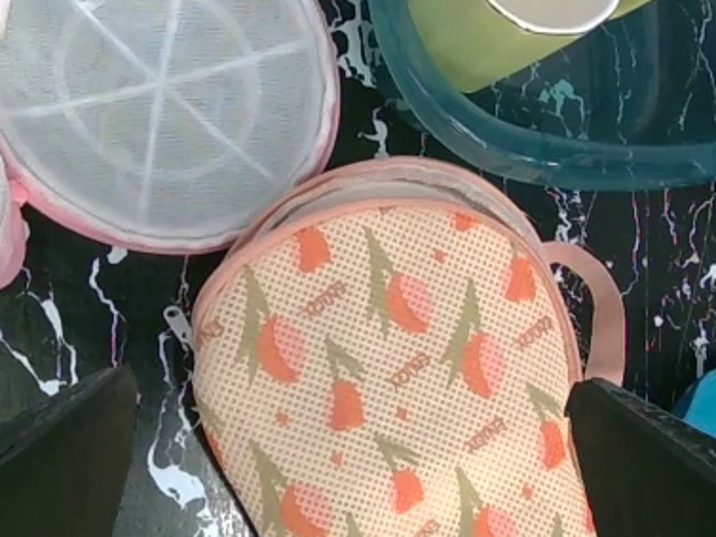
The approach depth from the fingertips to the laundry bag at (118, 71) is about 203 mm.
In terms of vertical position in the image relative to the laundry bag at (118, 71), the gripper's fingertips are further down.
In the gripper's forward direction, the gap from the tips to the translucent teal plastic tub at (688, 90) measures 319 mm.
